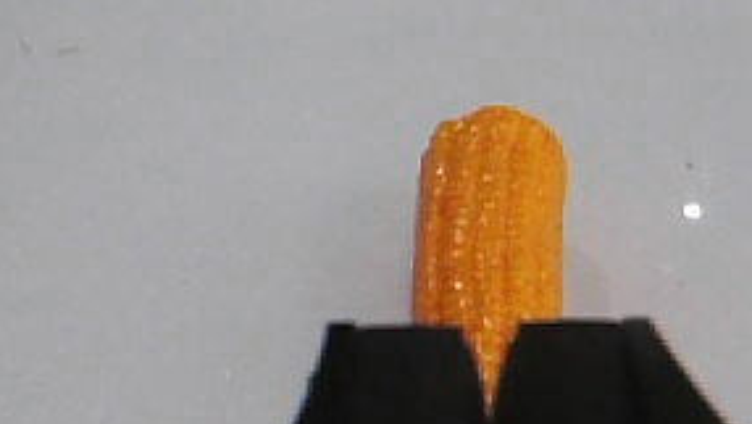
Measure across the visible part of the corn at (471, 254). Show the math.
Physical span ≈ 4.2 cm
Edges: (417, 252), (564, 259)
Apparent span = √((564 - 417)² + (259 - 252)²) = 147 px
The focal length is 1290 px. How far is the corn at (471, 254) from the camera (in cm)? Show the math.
Depth = focal length × physical span / apparent span = 1290 × 4.2 / 147 = 36.9 cm
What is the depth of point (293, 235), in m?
0.434
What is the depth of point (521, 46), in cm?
54.3
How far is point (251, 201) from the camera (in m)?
0.455
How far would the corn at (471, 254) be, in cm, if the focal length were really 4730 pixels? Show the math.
Depth = focal length × physical span / apparent span = 4730 × 4.2 / 147 = 135.1 cm
